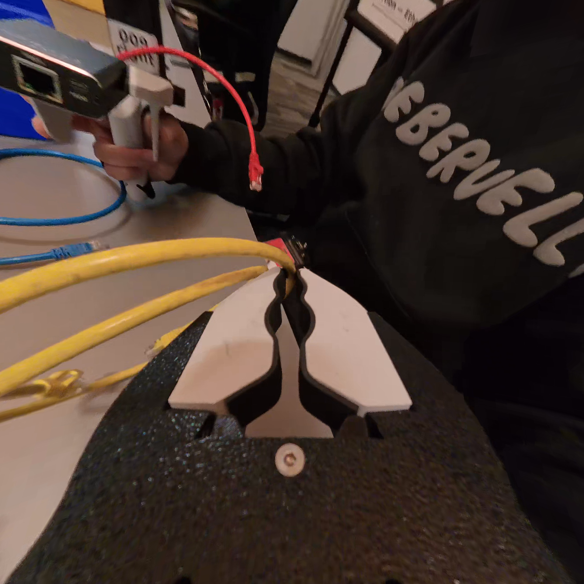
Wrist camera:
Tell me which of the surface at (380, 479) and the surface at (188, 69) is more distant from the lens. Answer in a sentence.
Of the surface at (380, 479) and the surface at (188, 69), the one with the larger depth is the surface at (188, 69).
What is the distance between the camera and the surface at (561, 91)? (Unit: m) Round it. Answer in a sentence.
The distance from the camera to the surface at (561, 91) is 0.19 m.
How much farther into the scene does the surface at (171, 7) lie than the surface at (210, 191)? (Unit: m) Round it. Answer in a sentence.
The difference in camera distance, the surface at (171, 7) minus the surface at (210, 191), is 0.35 m.
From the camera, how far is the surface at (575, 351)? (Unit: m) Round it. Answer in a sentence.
The range from the camera to the surface at (575, 351) is 0.19 m.
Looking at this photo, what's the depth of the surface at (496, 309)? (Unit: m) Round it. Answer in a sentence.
Relative to the camera, the surface at (496, 309) sits at a depth of 0.23 m.
